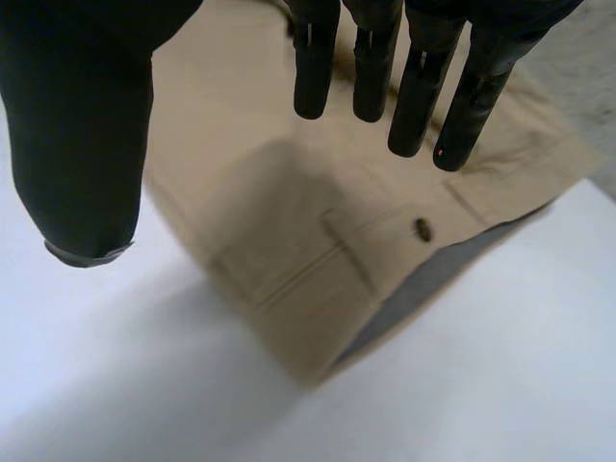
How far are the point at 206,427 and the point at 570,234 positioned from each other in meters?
0.418

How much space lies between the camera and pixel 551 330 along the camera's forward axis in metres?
0.335

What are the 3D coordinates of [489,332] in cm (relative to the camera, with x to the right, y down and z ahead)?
(15.7, 8.9, 32.0)

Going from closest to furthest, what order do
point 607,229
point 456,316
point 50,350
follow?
point 50,350
point 456,316
point 607,229

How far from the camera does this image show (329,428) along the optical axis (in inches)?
10.06

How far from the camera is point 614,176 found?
1.716 feet

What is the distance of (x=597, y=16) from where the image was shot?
19.24 inches

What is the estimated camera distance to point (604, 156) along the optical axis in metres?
0.523

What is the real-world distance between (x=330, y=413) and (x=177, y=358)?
0.364 feet

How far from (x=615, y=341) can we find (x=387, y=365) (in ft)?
0.750

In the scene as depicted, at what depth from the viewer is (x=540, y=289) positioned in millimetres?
352

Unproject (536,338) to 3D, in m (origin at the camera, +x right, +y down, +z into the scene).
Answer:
(0.202, 0.096, 0.328)

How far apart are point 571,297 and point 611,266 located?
0.334 ft

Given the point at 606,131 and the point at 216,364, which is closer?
the point at 216,364

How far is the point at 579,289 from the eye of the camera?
363 mm

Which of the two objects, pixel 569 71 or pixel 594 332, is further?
pixel 569 71

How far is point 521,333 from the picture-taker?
0.327 meters

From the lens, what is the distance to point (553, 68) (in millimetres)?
535

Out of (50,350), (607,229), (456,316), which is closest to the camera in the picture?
(50,350)

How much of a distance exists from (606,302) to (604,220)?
0.556 ft

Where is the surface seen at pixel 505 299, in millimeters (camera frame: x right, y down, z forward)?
(181, 65, 339)

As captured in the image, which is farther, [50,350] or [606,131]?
[606,131]

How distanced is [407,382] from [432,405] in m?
0.025
